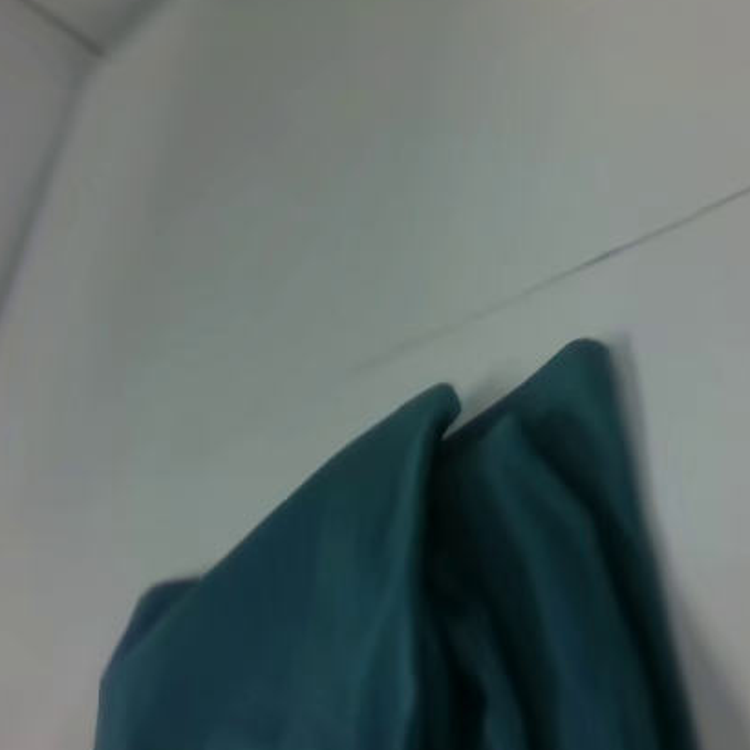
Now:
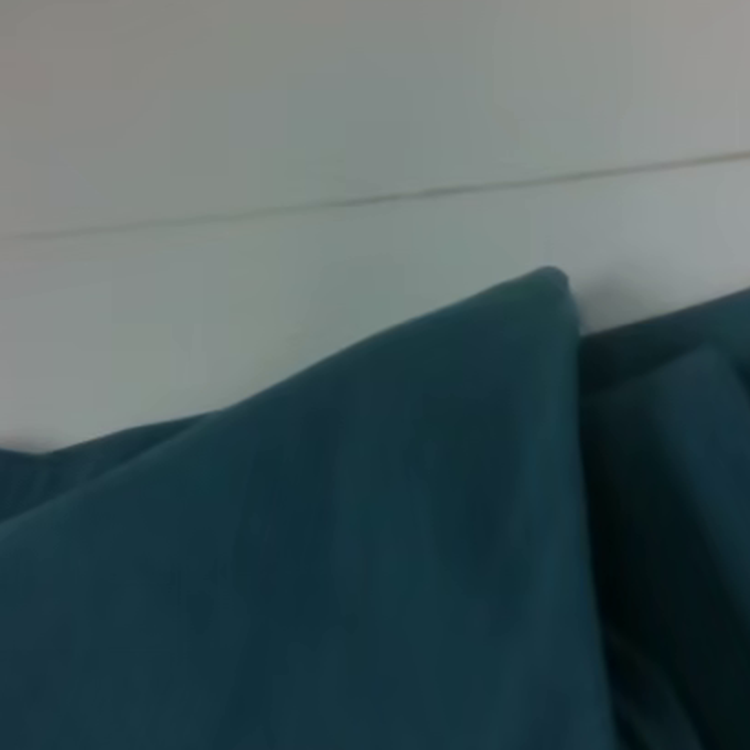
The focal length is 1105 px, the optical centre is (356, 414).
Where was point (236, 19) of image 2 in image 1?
[299, 276]
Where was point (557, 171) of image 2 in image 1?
[465, 325]
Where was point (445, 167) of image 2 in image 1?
[410, 340]
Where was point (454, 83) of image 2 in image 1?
[412, 284]
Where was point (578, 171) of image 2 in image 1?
[476, 322]
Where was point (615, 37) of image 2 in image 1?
[491, 229]
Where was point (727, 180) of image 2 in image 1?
[547, 306]
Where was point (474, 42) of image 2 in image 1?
[421, 254]
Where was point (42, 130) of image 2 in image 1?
[205, 382]
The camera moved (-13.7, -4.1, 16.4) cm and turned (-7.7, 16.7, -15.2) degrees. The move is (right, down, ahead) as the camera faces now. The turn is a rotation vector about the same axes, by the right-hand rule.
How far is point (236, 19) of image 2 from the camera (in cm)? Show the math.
In image 1: (299, 276)
Lens distortion: small
Corrected for the turn = (299, 276) rotated by (7.7, -16.7, 15.2) degrees = (22, 54)
Parallax in x = 22 − 236 = -214 px
Pixels from centre = 22 − 356 = -334 px
Depth = (focal length × move right − pixels from centre × move ahead) / parallax = (1105 × (-13.7) − (-334) × 16.4) / (-214) = (-15138.5 − (-5477.6)) / (-214) = -9660.9 / (-214) = 45.1 cm
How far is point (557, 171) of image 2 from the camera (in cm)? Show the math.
In image 1: (465, 325)
Lens distortion: small
Corrected for the turn = (465, 325) rotated by (7.7, -16.7, 15.2) degrees = (183, 161)
Parallax in x = 183 − 557 = -374 px
Pixels from centre = 183 − 356 = -173 px
Depth = (focal length × move right − pixels from centre × move ahead) / parallax = (1105 × (-13.7) − (-173) × 16.4) / (-374) = (-15138.5 − (-2837.2)) / (-374) = -12301.3 / (-374) = 32.9 cm
